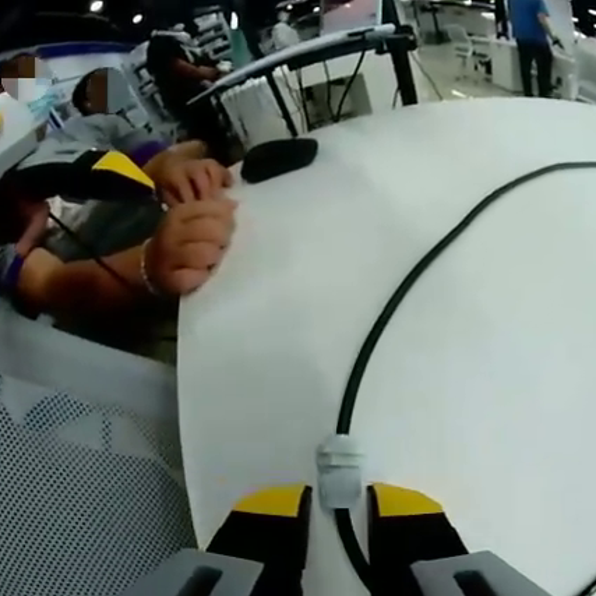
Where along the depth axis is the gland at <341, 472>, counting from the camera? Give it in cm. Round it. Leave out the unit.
13
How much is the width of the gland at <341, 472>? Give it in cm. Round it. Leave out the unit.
2
